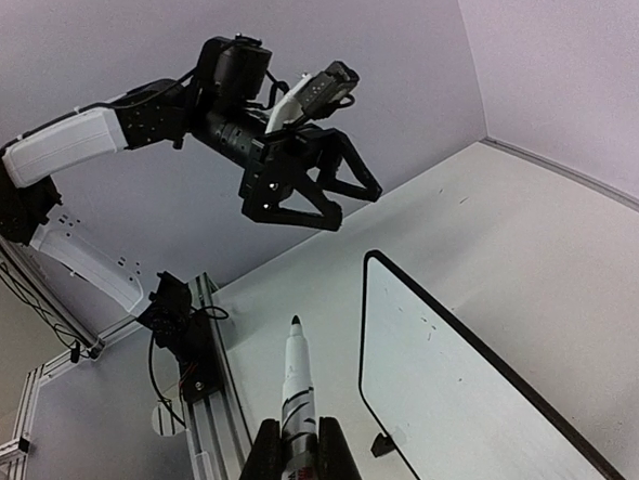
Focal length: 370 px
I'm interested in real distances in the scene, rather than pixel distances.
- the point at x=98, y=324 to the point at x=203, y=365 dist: 33 cm
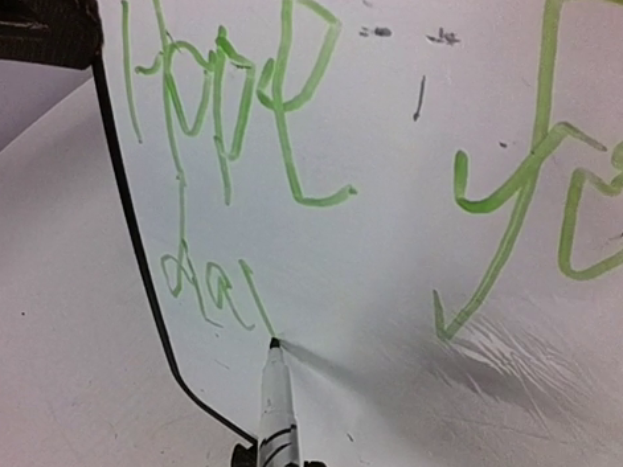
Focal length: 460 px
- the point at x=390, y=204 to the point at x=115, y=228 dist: 30 cm
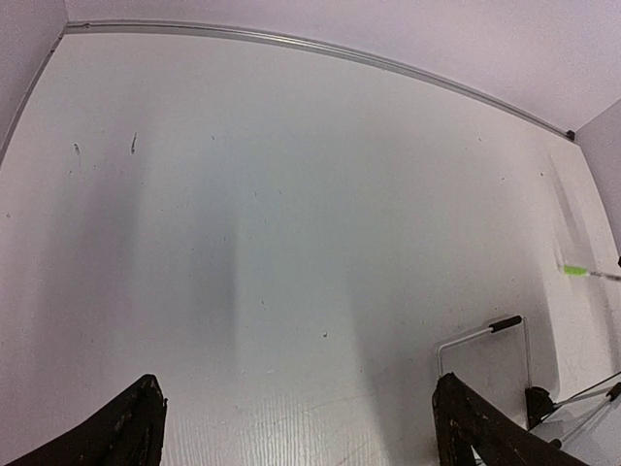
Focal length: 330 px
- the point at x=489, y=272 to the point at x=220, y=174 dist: 34 cm
